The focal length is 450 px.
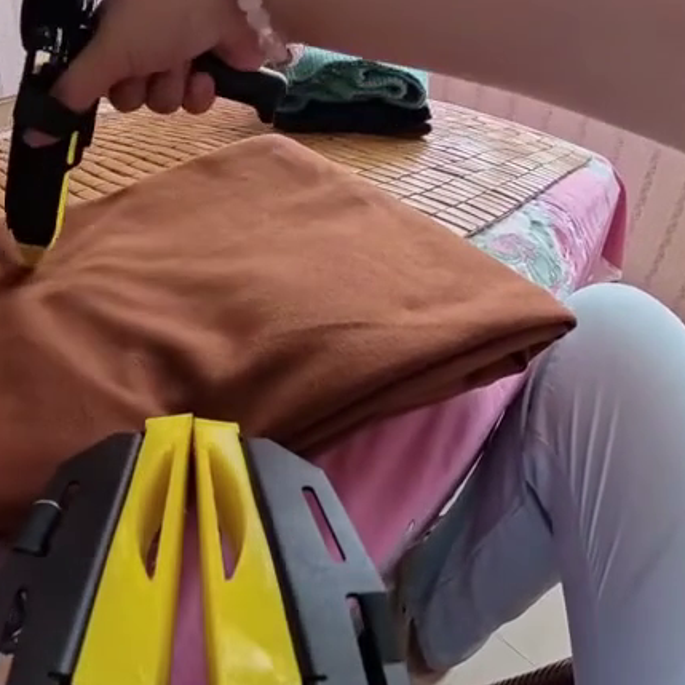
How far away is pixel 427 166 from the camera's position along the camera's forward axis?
72.4 centimetres

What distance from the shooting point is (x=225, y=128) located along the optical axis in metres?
0.849

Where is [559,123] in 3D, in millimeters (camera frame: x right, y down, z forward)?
(984, -944, 1807)

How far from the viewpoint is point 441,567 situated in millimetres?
640

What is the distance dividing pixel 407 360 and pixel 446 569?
1.685ft

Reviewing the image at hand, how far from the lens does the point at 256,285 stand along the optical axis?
10.96 inches

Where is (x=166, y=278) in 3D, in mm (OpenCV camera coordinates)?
(-110, -44, 274)

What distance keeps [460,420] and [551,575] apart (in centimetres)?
34.8

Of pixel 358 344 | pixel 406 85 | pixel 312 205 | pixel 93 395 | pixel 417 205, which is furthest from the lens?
pixel 406 85

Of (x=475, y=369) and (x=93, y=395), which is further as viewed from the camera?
(x=475, y=369)

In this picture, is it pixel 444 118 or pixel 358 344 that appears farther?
pixel 444 118

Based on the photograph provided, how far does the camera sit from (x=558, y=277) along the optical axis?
0.543 metres

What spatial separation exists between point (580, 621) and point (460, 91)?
7.015ft

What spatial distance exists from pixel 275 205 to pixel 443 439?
0.751ft

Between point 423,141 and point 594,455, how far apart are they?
2.232 feet

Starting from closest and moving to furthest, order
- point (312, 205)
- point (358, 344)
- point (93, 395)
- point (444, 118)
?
point (93, 395) → point (358, 344) → point (312, 205) → point (444, 118)

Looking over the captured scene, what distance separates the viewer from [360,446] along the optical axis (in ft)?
0.869

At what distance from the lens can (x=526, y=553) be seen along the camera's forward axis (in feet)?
1.688

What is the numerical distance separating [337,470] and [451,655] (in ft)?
1.982

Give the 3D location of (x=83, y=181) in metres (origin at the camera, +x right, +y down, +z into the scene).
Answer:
(-0.365, -0.257, 0.579)

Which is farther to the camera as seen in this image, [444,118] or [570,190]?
[444,118]

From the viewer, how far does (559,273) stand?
55.0cm

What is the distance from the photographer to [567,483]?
0.438m
